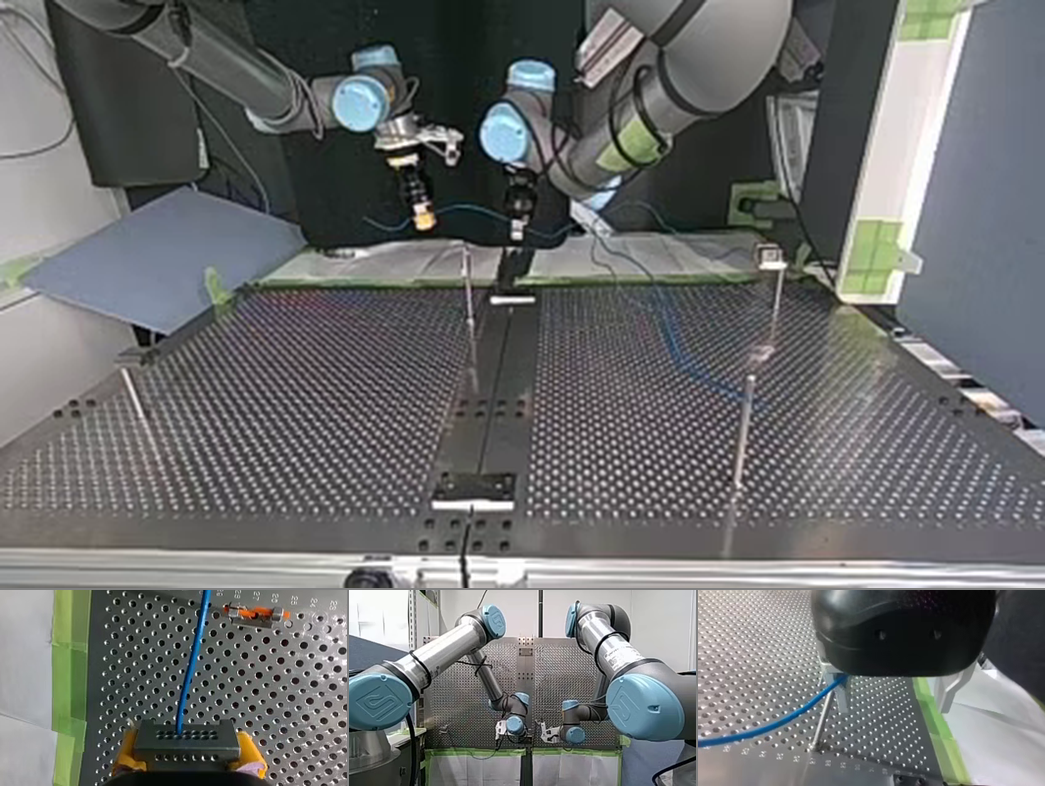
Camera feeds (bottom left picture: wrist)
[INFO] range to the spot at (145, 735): 4.8 inches
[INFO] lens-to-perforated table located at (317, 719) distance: 13.1 inches
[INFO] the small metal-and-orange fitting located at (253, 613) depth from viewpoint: 7.0 inches
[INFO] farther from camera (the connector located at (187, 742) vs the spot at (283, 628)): The spot at (283, 628)
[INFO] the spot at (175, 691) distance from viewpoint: 14.4 inches
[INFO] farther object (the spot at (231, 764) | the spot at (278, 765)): The spot at (278, 765)
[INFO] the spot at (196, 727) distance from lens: 4.9 inches
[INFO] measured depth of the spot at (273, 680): 13.3 inches
